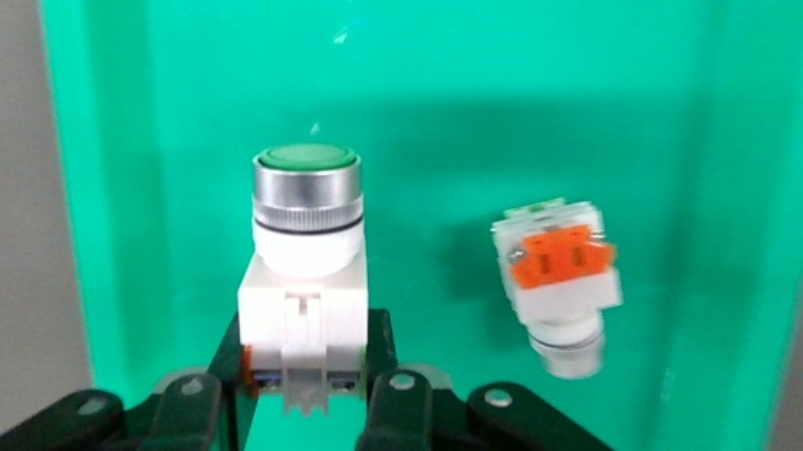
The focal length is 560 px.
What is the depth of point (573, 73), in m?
0.21
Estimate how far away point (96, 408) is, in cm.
10.8
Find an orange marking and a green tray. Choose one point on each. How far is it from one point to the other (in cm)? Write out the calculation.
Orange marking: pixel (562, 254), depth ≈ 19.7 cm
Green tray: pixel (526, 6), depth ≈ 20.2 cm
Gap across the image ≈ 9.0 cm
Depth gap = 20.2 − 19.7 = 0.5 cm
Total distance = √(gap across the image² + depth gap²) = √(9.0² + 0.5²) = 9.0 cm
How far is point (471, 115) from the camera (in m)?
0.21
